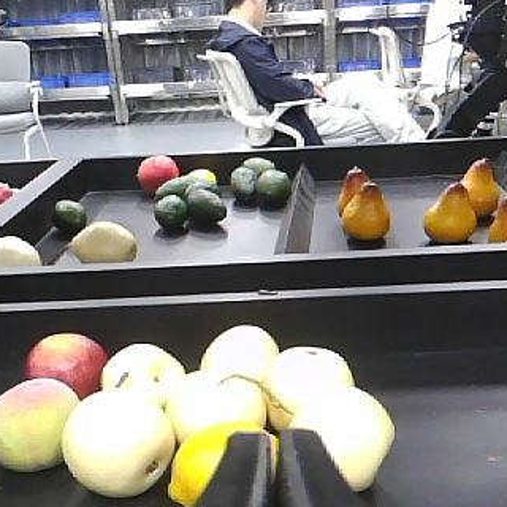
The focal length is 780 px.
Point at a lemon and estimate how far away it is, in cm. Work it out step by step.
Position in the image: (198, 458)
Edge pixels: (169, 493), (239, 422)
Span in pixels = sqrt((239 - 169)**2 + (493 - 422)**2) = 100 px
Real span ~ 7.2 cm
Depth = focal length * real span / span in pixels = 780 * 7.2 / 100 = 56.2 cm
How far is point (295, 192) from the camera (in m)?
1.34
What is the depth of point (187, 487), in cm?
56.2
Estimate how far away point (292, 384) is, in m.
0.66
